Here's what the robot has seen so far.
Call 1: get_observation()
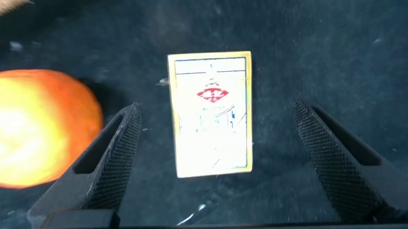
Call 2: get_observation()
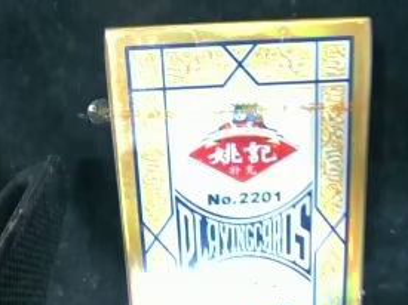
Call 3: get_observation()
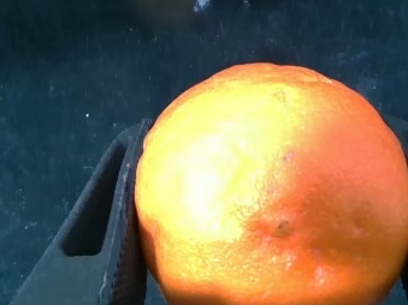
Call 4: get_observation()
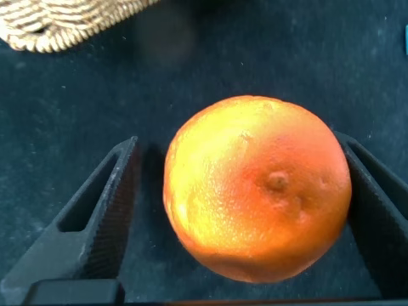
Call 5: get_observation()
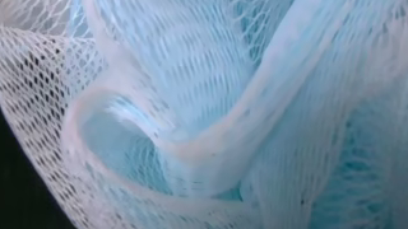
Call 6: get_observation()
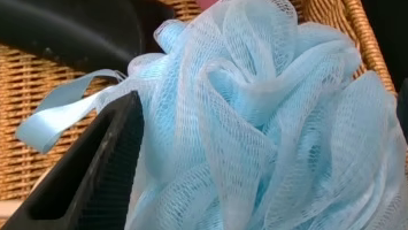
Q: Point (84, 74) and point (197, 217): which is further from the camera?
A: point (84, 74)
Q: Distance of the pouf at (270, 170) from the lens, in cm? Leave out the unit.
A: 11.7
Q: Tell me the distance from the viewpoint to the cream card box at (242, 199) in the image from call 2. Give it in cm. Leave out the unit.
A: 11.9
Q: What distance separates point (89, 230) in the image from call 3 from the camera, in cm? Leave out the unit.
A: 9.0
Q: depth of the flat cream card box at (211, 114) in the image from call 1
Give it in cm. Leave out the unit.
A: 16.0
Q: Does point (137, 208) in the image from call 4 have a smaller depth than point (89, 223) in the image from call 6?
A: Nope.
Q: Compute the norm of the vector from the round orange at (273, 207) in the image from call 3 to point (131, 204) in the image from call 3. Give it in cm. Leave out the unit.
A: 3.5
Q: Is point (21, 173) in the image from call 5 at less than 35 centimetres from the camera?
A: Yep.
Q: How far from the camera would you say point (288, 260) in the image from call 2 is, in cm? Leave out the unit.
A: 12.3
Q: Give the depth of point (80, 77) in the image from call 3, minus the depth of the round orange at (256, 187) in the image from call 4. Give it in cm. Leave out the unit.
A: 6.0
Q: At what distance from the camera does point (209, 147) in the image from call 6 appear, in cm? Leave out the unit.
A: 11.4
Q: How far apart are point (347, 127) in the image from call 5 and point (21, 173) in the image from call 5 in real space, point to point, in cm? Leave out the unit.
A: 11.4
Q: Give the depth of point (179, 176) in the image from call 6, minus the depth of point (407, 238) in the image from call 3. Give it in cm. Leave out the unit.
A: 3.9
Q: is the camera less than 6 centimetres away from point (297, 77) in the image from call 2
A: Nope.
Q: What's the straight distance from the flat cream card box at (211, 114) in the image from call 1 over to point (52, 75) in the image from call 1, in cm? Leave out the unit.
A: 10.8
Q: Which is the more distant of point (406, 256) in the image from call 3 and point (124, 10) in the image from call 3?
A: point (124, 10) in the image from call 3
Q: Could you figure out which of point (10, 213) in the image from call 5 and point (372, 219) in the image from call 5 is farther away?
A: point (10, 213) in the image from call 5
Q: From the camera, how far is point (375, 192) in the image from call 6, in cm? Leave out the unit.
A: 11.8
